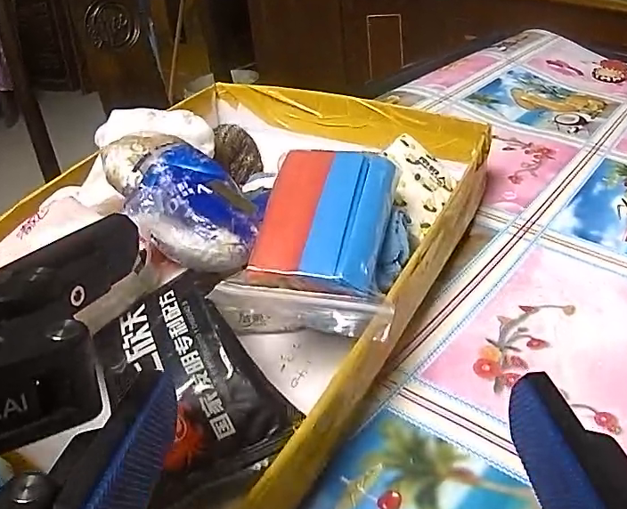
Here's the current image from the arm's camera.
point <46, 178> camera depth:
33.2 inches.
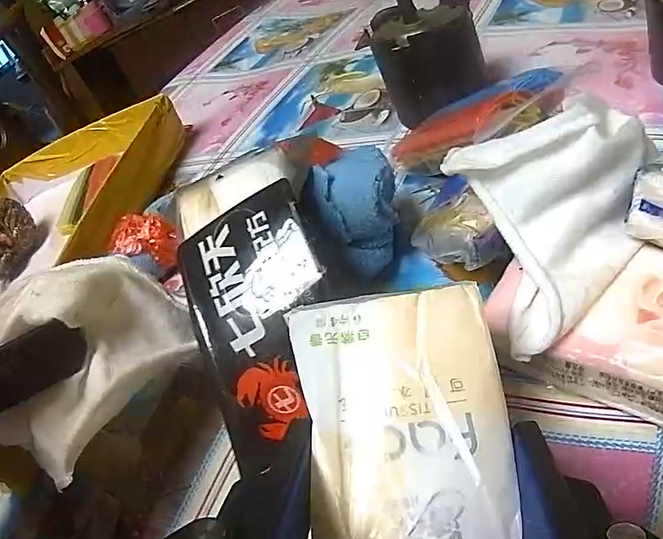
point <273, 71> camera depth:
18.5 inches.
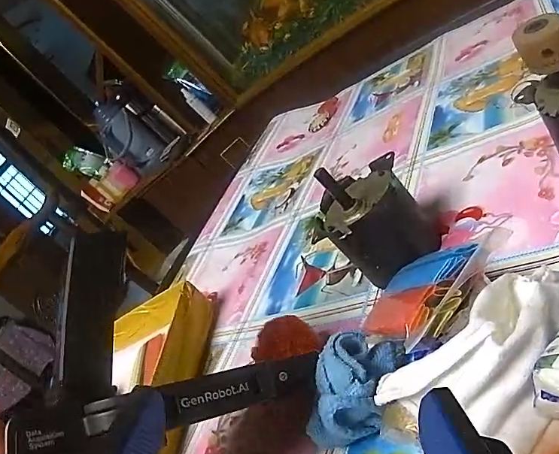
point <151, 197> camera depth:
77.1 inches.
